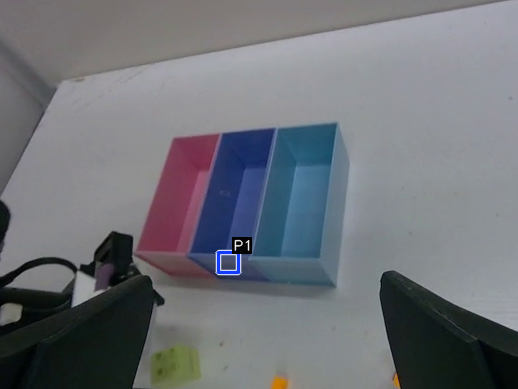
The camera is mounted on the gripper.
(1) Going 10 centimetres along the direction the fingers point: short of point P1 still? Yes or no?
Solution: yes
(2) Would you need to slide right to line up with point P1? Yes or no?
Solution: no
